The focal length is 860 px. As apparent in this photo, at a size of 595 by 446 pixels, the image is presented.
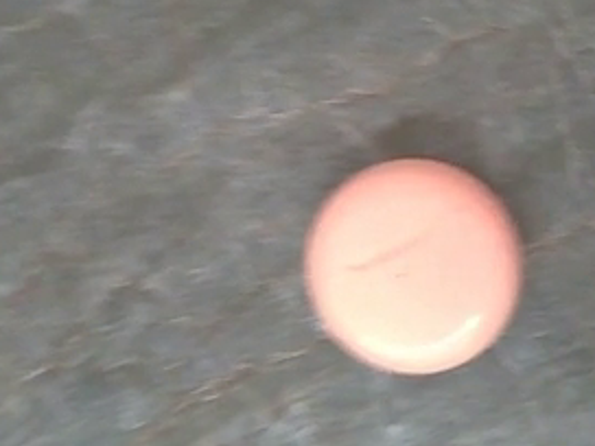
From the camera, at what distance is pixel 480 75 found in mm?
200

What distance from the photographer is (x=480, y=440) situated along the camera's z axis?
0.685ft

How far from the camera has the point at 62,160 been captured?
238 mm

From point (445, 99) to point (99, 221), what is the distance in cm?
10.0

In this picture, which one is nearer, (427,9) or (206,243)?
(427,9)

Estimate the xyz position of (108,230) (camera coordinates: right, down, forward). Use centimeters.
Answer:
(-5.1, 0.2, 23.5)

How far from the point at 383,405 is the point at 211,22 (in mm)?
107

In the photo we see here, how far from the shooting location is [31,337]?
0.25 m

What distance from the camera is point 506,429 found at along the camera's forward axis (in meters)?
0.21

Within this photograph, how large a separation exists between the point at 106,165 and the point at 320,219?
6.8cm

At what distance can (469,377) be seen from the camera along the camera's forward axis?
8.19 inches

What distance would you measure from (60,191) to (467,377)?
0.395ft

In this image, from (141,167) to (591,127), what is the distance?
11.6 centimetres

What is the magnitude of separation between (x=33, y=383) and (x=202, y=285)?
6.1 centimetres

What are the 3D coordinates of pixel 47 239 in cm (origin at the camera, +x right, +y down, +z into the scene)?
(-7.0, 0.4, 24.2)

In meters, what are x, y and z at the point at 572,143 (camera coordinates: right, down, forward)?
(0.064, -0.019, 0.195)

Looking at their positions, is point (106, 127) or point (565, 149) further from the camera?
point (106, 127)

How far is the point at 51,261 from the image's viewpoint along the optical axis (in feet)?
0.80

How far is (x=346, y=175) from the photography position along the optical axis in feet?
0.70

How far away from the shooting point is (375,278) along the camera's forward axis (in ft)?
0.63
